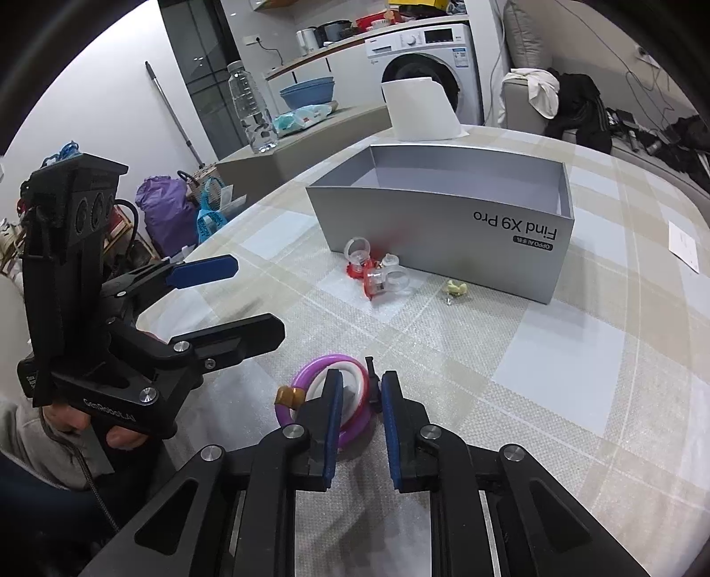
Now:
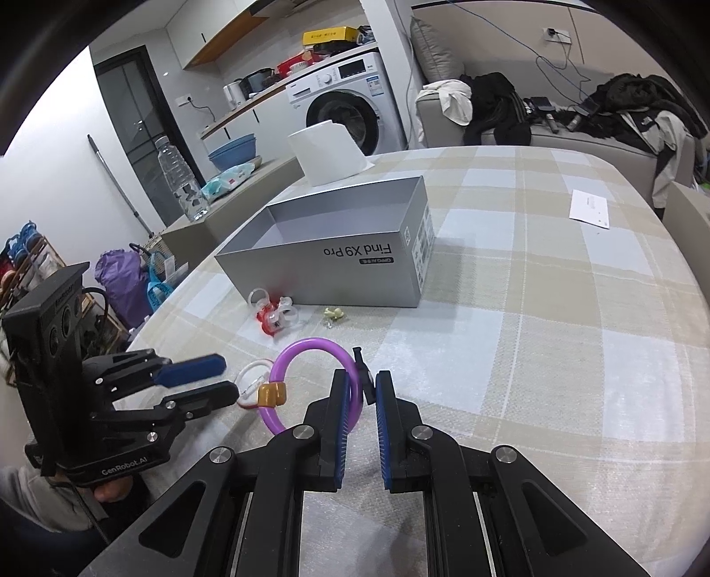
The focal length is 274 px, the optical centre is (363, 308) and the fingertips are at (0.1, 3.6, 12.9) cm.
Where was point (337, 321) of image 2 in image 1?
[458, 298]
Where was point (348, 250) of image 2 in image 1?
[505, 221]
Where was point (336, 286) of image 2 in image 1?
[466, 257]
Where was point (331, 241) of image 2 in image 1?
[486, 205]
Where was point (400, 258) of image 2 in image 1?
[561, 249]
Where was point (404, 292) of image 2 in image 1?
[544, 284]
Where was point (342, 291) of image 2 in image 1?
[470, 265]
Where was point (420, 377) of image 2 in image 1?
[550, 383]
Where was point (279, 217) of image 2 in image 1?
[380, 162]
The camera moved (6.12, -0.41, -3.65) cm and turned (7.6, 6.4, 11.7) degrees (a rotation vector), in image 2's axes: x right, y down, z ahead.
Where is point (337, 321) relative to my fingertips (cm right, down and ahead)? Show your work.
Match in image 1: (458, 298)
Lens distortion: small
With the camera's turn undone = (458, 298) rotated by (-7.6, -6.4, -11.7) degrees = (425, 319)
Shift in x = 425 - 337 = 88 px
Pixels from centre = 425 - 363 = 62 px
Depth = (focal length * move right - pixels from centre * move ahead) / shift = (274 * 6.12 - 62 * (-3.65)) / 88 = (1676.88 - (-226.3)) / 88 = 1903.18 / 88 = 21.6 cm
Right of the camera = (x - centre x) * depth / focal length = (337 - 363) * 21.6 / 274 = -2.0 cm
Down from the camera = (y - centre y) * depth / focal length = (321 - 308) * 21.6 / 274 = 1.0 cm
Offset = (right, down, depth) - fingertips = (-2.0, 1.0, 21.6) - (0.1, 3.6, 12.9) = (-2.1, -2.6, 8.7) cm
Between the fingers? no
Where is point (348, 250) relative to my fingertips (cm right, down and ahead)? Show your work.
Match in image 1: (505, 221)
Lens distortion: too large to triangulate
Depth ≈ 17.6 cm
Right of the camera = (x - centre x) * depth / focal length = (348 - 363) * 17.6 / 274 = -1.0 cm
Down from the camera = (y - centre y) * depth / focal length = (250 - 308) * 17.6 / 274 = -3.7 cm
Offset = (right, down, depth) - fingertips = (-1.0, -3.7, 17.6) - (0.1, 3.6, 12.9) = (-1.1, -7.3, 4.7) cm
Between the fingers? no
